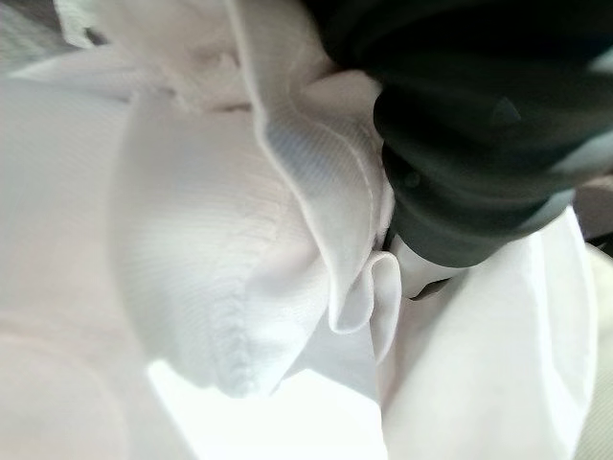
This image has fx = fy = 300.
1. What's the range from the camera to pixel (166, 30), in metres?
0.067
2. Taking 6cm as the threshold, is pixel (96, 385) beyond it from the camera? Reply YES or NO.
YES.
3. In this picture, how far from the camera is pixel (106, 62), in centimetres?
7.6
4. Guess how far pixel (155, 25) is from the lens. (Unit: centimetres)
6.6
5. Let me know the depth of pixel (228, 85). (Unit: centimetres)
7.3
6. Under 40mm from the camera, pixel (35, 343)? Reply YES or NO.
NO.
